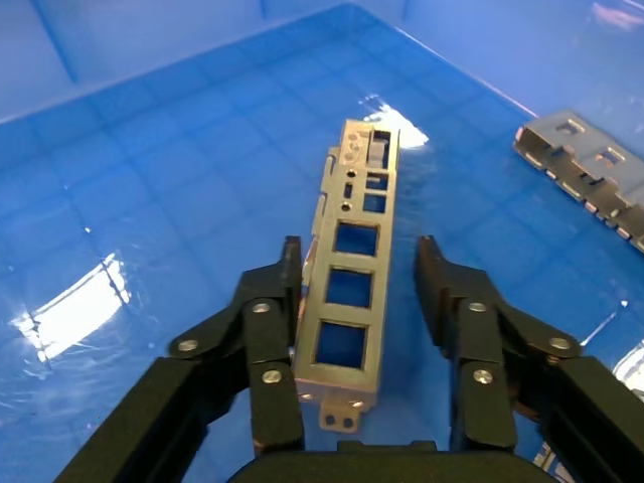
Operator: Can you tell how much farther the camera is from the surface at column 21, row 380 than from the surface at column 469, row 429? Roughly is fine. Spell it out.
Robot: three inches
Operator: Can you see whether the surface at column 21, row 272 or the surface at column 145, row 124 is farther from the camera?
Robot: the surface at column 145, row 124
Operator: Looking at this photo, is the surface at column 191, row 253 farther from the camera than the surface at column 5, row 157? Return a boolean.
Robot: false
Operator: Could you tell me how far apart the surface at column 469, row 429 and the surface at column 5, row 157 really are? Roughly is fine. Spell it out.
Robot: ten inches
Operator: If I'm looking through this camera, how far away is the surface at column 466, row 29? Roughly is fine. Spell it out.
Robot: eleven inches
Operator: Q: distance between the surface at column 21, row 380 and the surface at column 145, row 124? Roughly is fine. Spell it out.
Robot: six inches
